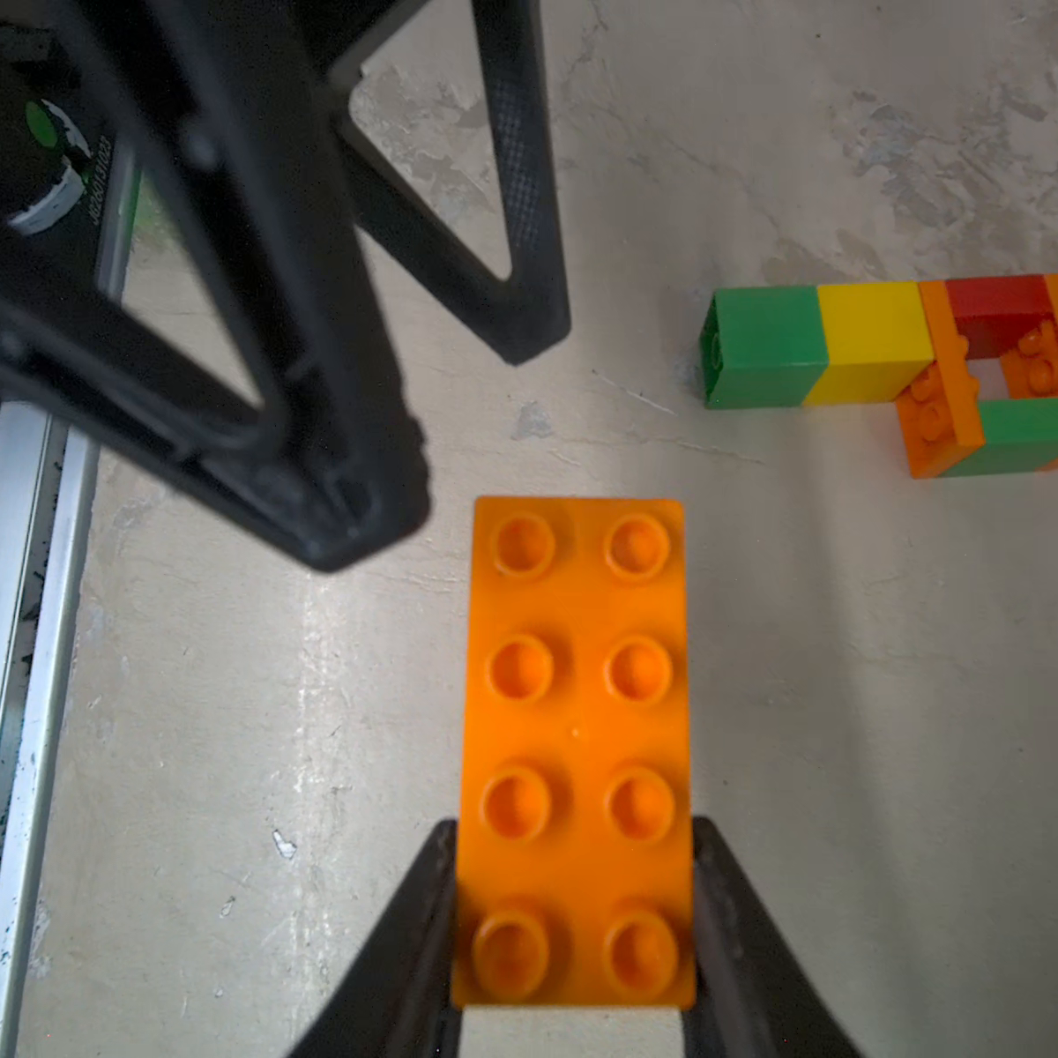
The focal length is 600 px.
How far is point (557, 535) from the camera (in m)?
0.09
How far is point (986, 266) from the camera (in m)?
0.27
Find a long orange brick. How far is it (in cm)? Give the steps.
Pixel: (574, 695)
Edges: (463, 751), (690, 754)
Span in pixels = √((690 − 463)² + (754 − 751)²) = 227 px
Physical span ≈ 3.3 cm
Distance from the camera = focal length × physical span ÷ span in pixels = 600 × 3.3 ÷ 227 = 8.7 cm
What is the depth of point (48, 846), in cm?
20.5
